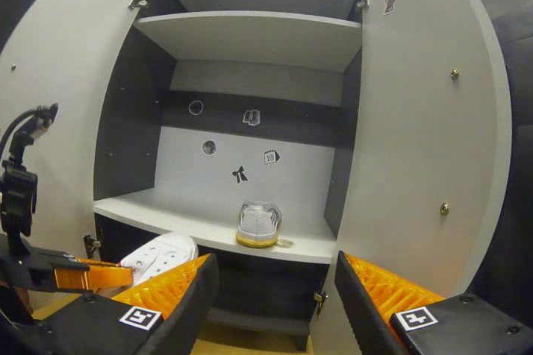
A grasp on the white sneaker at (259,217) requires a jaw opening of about 6 cm.
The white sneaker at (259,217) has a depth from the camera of 34 cm.
